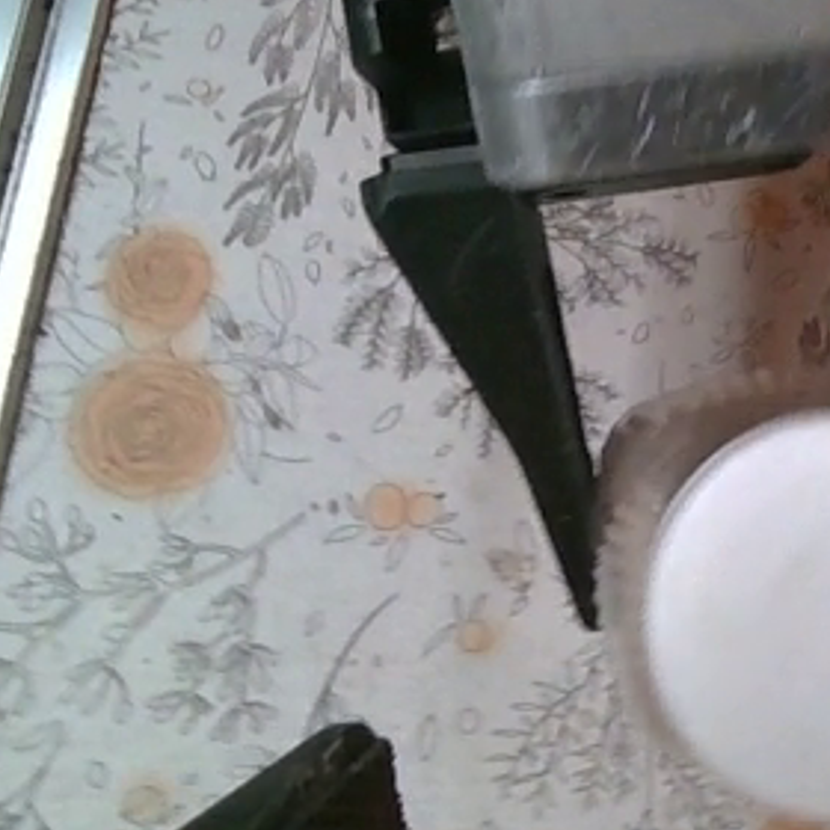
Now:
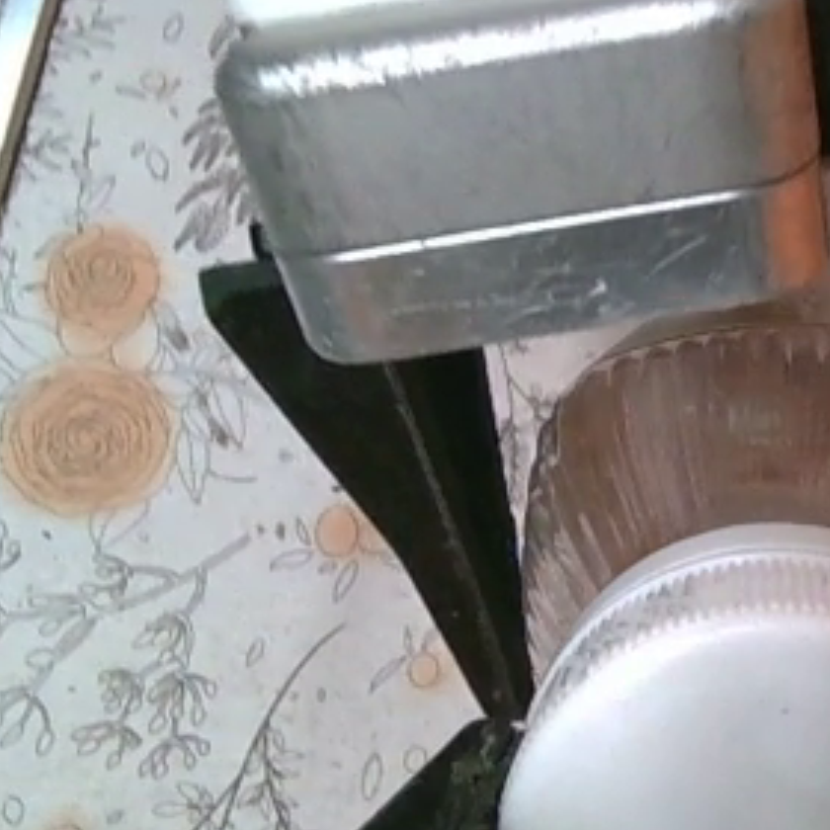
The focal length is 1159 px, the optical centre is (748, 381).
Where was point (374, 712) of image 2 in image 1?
[428, 677]
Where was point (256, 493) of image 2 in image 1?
[309, 473]
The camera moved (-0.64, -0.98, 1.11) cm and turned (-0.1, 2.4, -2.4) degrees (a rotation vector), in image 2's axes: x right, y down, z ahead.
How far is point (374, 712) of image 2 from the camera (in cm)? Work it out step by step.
Match in image 1: (428, 677)
Lens distortion: small
Without the rotation = (428, 677) rotated by (0.1, -2.4, 2.4) degrees = (363, 664)
Shift in y = 664 − 712 = -48 px
Pixels from centre = 664 − 381 = 283 px
Depth = (focal length × move down − pixels from centre × move ahead) / shift = (1159 × (-0.98) − 283 × 1.11) / (-48) = (-1135.82 − 314.13) / (-48) = -1449.95 / (-48) = 30.2 cm
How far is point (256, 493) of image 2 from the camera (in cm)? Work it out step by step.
Match in image 1: (309, 473)
Lens distortion: small
Without the rotation = (309, 473) rotated by (0.1, -2.4, 2.4) degrees = (249, 453)
Shift in y = 453 − 493 = -40 px
Pixels from centre = 453 − 381 = 72 px
Depth = (focal length × move down − pixels from centre × move ahead) / shift = (1159 × (-0.98) − 72 × 1.11) / (-40) = (-1135.82 − 79.92) / (-40) = -1215.74 / (-40) = 30.4 cm
